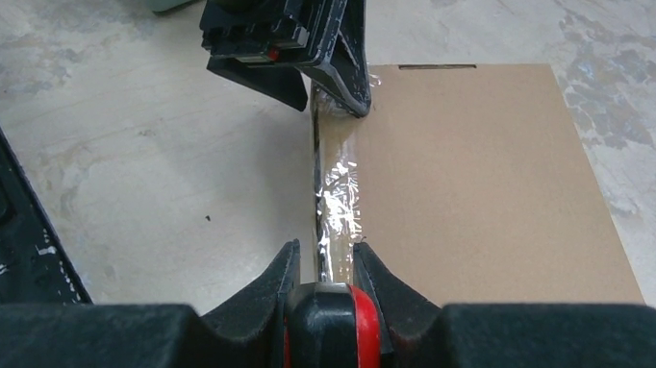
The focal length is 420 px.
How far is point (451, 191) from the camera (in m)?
0.258
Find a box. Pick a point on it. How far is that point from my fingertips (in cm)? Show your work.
Where the fingertips would meet: at (328, 241), depth ≈ 14.8 cm
Box: at (454, 178), depth ≈ 26.3 cm
Forward = object depth - fingertip depth = 26.3 - 14.8 = 11.5 cm
Right of the fingertips ≈ 7.8 cm
Down from the fingertips ≈ -1.9 cm
Distance = sqrt(forward^2 + right^2 + down^2) = sqrt(11.5^2 + 7.8^2 + (-1.9)^2) = 14.0 cm
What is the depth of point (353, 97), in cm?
26.4
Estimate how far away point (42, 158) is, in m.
0.332
